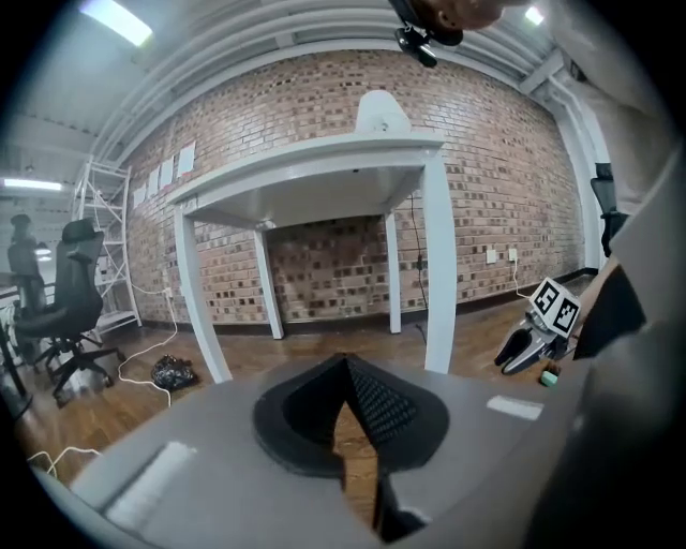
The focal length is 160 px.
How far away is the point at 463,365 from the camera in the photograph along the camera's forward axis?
521 millimetres

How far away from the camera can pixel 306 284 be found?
3.151 ft

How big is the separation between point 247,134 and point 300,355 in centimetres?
149.2

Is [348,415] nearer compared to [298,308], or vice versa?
[348,415]

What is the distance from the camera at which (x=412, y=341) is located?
77.4cm

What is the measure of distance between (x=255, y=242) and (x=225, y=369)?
66.2 cm

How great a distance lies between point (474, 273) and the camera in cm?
92.0

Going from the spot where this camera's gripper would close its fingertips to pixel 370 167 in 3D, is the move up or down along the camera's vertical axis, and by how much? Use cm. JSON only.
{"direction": "up", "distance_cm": 29.2}

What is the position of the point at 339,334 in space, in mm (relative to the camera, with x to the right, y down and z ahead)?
(-20, 374, 962)

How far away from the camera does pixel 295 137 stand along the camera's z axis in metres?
0.842

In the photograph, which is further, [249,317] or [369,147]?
[249,317]

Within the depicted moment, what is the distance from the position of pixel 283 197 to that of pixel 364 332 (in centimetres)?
82.4

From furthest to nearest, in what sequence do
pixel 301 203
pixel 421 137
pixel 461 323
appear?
1. pixel 461 323
2. pixel 301 203
3. pixel 421 137

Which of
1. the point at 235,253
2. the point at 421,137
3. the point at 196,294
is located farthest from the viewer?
the point at 235,253

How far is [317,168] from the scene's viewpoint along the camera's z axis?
1.071ft

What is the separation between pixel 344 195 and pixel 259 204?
30.2cm

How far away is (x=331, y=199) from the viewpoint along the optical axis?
59.8cm

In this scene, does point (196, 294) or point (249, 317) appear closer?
point (196, 294)

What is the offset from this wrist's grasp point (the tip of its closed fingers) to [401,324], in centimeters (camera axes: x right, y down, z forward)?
(36.2, 26.7, 84.9)

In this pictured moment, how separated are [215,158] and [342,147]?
123.7 cm

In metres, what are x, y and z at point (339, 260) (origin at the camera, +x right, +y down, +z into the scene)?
(-0.019, -0.078, 0.935)

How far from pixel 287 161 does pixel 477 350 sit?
1004 mm

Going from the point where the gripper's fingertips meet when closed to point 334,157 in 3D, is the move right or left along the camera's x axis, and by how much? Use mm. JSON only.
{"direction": "left", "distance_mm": 25}

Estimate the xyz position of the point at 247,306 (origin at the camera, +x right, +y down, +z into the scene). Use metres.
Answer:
(-0.646, 0.222, 0.993)

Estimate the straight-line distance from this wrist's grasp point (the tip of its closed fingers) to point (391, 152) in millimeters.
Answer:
397

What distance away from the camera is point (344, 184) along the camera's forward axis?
0.436 m

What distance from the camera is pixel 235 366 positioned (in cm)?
67.5
